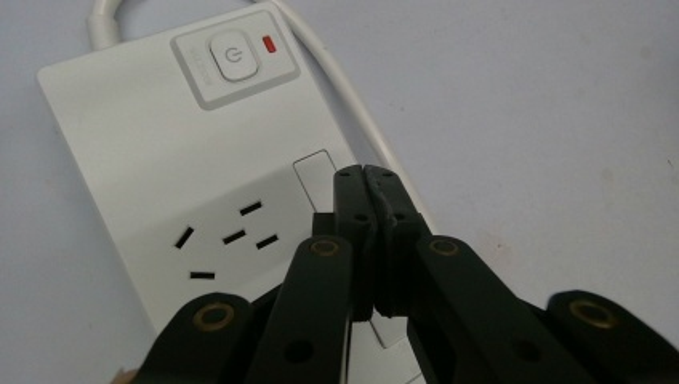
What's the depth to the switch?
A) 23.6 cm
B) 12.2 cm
B
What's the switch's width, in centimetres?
1.4 cm
